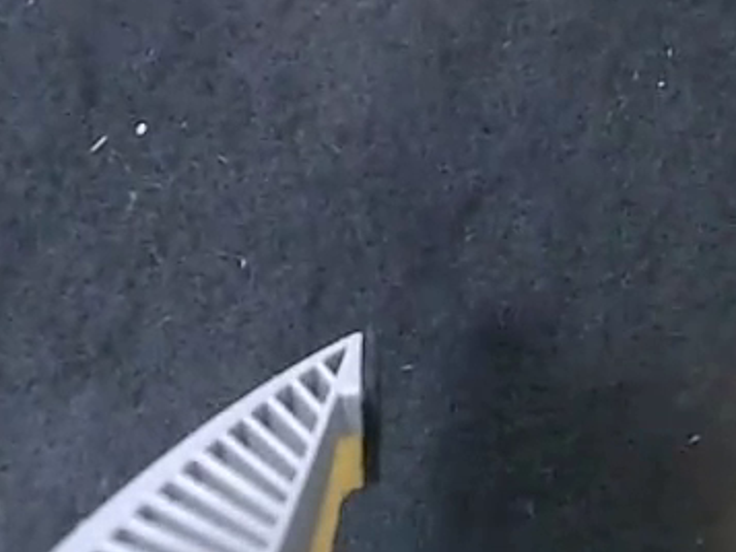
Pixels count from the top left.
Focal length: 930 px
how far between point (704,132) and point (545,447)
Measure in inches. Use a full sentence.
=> The vector from point (704,132) to point (545,447) has a length of 2.3 inches.
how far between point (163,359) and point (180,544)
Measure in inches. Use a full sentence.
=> The vector from point (163,359) to point (180,544) has a length of 2.8 inches.
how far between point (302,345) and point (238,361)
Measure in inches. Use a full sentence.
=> The vector from point (302,345) to point (238,361) has a length of 0.5 inches.
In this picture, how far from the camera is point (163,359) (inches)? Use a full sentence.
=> Along the camera's viewing axis, point (163,359) is 6.5 inches out.
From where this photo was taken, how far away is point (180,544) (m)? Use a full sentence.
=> Point (180,544) appears at a camera distance of 0.097 metres.
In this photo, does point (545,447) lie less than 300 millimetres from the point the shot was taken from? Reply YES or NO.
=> YES
